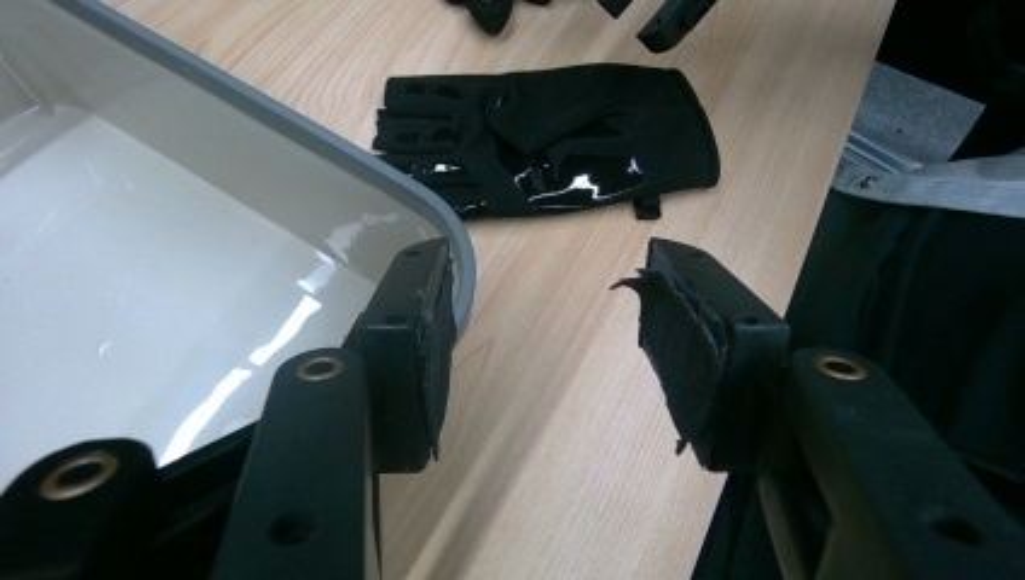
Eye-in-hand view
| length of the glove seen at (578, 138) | 7.1 in |
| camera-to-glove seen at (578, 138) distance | 11.3 in |
